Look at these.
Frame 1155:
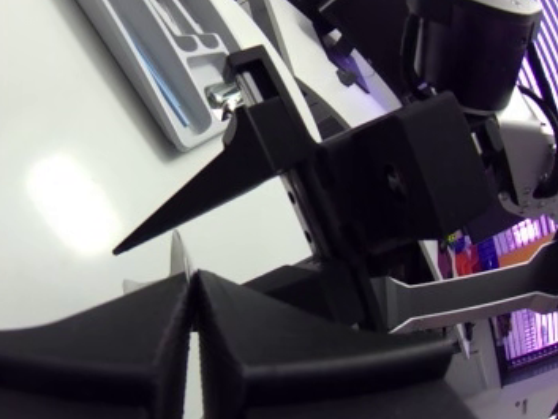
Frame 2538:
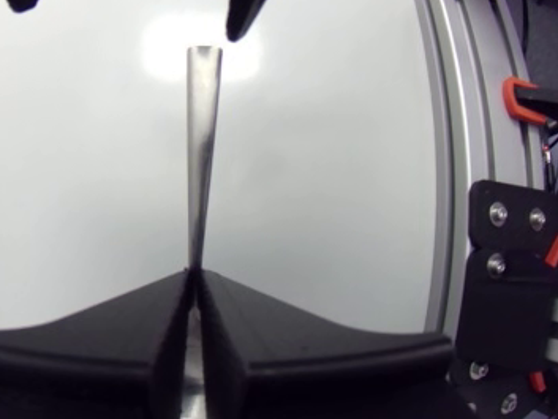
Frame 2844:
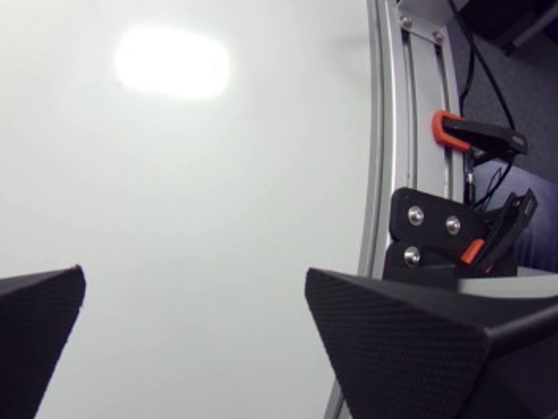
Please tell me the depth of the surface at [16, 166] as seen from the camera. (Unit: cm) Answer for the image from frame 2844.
roughly 22.4 cm
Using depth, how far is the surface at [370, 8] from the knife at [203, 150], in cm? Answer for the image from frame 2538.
roughly 22.3 cm
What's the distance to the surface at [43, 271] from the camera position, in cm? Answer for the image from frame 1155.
roughly 25.9 cm
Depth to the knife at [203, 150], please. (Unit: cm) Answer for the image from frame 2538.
roughly 10.5 cm
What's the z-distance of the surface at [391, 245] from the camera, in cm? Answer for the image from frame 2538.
roughly 22.7 cm
